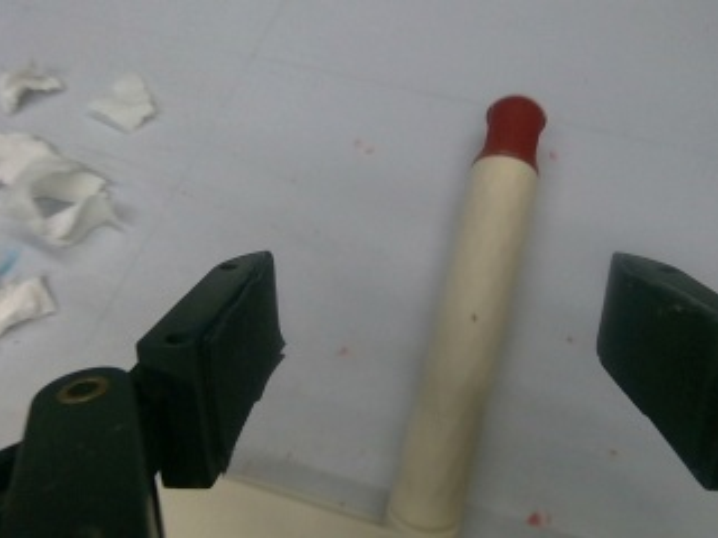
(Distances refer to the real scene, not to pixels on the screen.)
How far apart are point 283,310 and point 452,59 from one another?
126 millimetres

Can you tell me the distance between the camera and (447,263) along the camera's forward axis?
16.8 centimetres

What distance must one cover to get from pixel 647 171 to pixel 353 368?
0.129 m

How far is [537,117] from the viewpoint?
0.168m

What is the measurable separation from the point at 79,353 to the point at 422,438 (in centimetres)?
11.9

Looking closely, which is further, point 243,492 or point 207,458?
point 243,492

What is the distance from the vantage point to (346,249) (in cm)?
17.4

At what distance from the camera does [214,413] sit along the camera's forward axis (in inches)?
2.86

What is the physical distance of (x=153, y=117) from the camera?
208mm

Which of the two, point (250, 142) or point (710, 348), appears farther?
point (250, 142)

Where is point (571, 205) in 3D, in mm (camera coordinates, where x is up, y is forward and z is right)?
(23, 170, 77)

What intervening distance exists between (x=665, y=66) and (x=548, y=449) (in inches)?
6.32

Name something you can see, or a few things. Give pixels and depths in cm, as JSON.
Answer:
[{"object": "paper scraps", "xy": [28, 211], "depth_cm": 19.6}, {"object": "brush handle", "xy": [476, 326], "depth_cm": 14.5}]

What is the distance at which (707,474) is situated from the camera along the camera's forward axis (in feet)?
0.224

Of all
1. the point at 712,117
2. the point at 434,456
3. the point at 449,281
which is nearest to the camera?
the point at 434,456

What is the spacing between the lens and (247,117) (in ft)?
0.665

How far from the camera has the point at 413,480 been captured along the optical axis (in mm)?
133

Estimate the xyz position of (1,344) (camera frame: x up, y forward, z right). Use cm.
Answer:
(-2.6, 17.6, -12.1)
